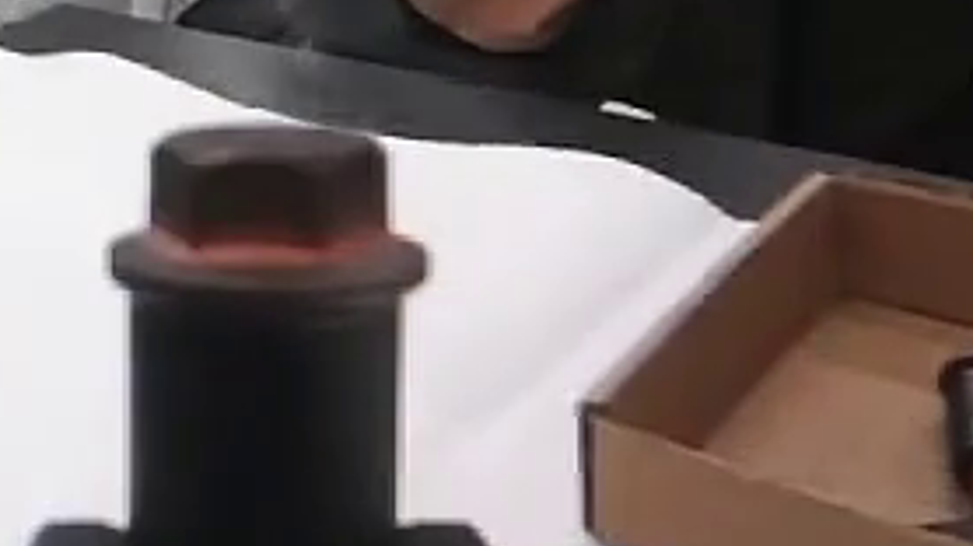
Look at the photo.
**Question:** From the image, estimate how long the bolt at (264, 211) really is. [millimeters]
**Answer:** 15mm.

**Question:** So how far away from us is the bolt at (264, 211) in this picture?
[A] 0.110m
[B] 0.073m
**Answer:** A

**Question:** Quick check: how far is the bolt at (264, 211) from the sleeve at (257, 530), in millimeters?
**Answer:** 20mm.

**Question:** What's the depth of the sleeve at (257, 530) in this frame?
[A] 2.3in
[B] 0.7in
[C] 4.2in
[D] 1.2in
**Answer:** C

